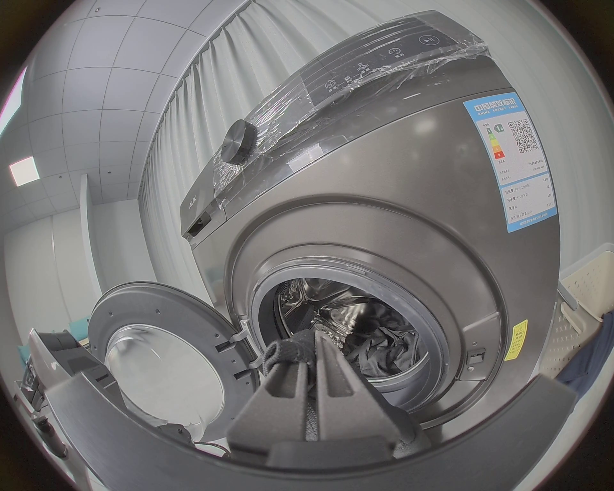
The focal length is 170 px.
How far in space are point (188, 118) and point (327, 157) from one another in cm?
184.9

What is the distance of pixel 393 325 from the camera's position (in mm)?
487

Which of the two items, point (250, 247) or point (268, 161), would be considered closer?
point (268, 161)

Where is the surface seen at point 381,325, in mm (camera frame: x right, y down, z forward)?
(255, 275, 509)

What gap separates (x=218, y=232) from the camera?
0.865ft

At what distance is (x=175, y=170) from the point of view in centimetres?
134.5

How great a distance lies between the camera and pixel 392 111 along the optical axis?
103 mm

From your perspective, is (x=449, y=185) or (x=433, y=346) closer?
(x=449, y=185)

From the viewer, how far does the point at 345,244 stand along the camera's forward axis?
0.556ft

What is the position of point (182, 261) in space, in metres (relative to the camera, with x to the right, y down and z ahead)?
(-1.463, 0.182, 1.652)

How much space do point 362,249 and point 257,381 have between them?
38.0cm

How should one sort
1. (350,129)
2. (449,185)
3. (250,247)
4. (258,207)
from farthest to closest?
(250,247), (258,207), (350,129), (449,185)

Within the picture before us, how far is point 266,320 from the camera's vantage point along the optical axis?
0.996 ft

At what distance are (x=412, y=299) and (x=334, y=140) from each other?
16.6 cm

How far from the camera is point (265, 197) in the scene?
0.623 feet

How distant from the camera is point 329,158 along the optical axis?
0.464ft

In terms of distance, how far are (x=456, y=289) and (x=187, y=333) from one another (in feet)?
1.38

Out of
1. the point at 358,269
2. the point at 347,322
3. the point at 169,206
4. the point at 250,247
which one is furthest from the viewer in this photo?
the point at 169,206

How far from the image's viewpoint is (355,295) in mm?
492

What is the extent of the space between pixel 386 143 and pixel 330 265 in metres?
0.13

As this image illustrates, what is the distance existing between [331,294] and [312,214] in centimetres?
42.2

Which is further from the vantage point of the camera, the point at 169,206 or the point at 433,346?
the point at 169,206

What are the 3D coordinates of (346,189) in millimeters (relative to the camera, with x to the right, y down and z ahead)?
(35, -51, 143)
